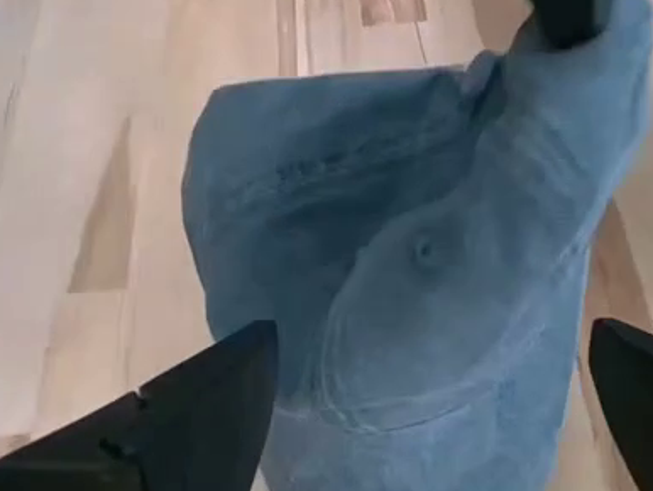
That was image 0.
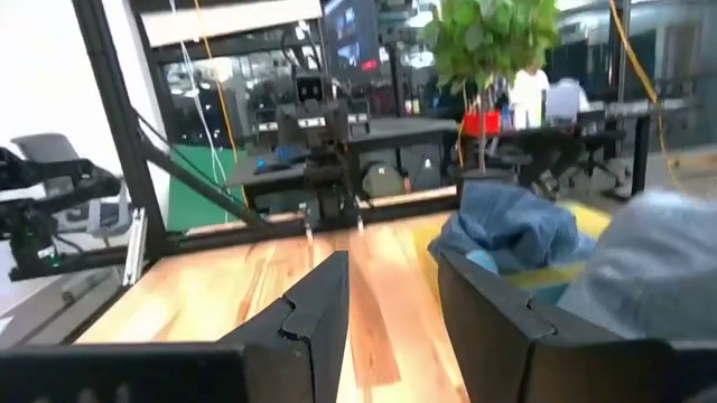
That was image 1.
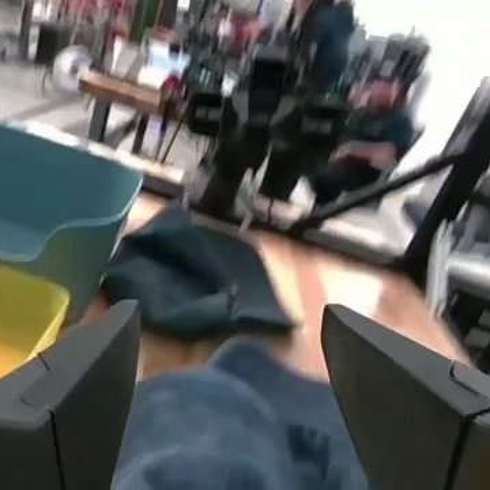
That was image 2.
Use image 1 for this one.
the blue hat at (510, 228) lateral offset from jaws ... Right: 0.137 m
